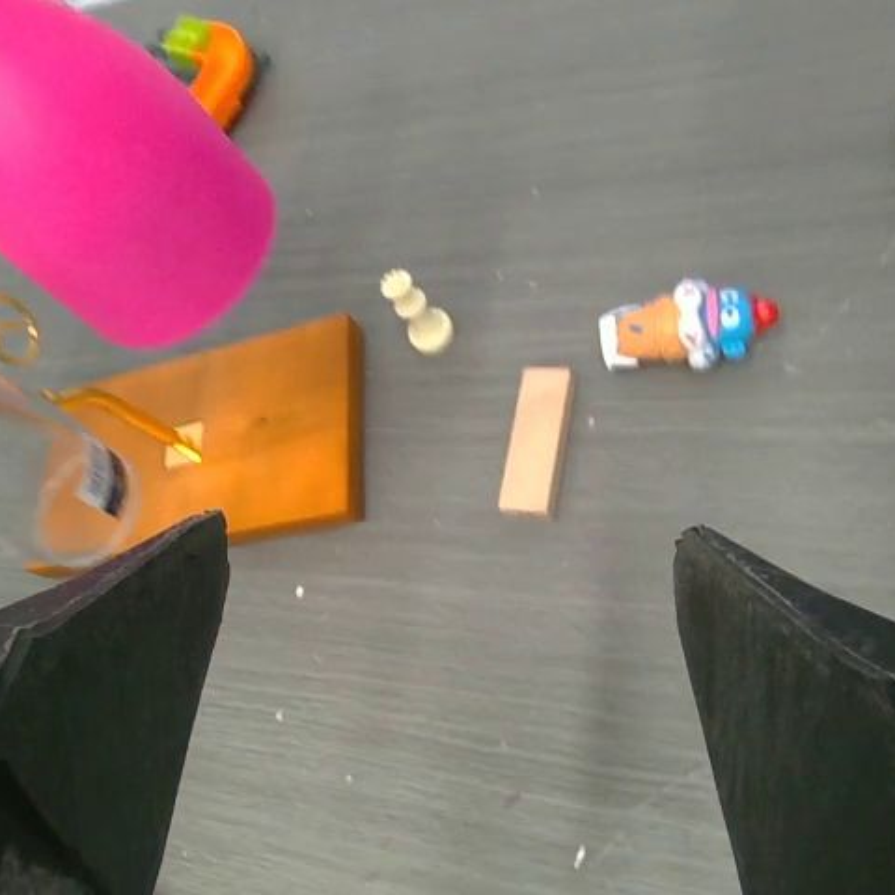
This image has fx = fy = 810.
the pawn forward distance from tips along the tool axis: 25.1 centimeters
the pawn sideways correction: left: 1.4 centimeters
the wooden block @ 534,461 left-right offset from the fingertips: right: 3.8 centimeters
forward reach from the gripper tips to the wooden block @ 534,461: 16.0 centimeters
